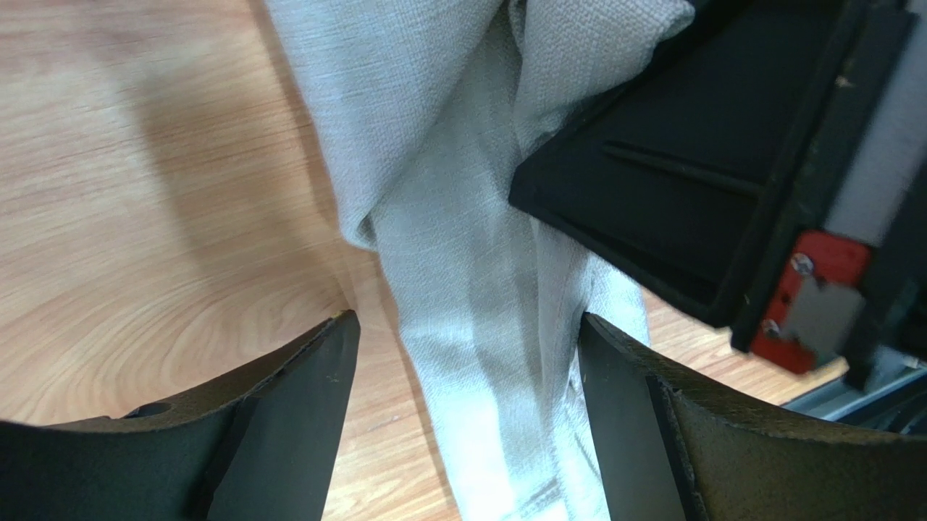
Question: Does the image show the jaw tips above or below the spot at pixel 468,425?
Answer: above

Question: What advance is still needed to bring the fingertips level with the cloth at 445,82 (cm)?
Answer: 2.8

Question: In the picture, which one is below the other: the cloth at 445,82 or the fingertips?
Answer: the fingertips

